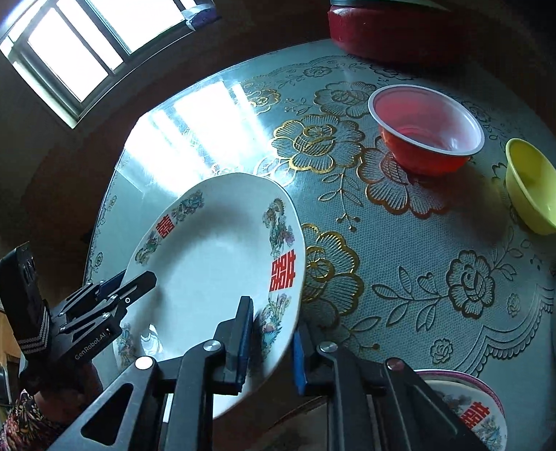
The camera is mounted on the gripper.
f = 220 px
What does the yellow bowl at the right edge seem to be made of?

Plastic

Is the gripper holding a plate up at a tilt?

Yes, a white oval plate is tilted up in the gripper.

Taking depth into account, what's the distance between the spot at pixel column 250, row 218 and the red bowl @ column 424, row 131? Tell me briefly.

Roughly 201 mm.

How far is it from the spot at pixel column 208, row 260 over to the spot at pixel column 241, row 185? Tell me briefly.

Somewhere around 61 mm.

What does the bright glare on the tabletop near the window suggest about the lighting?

Light from the window is reflecting off the shiny table covering.

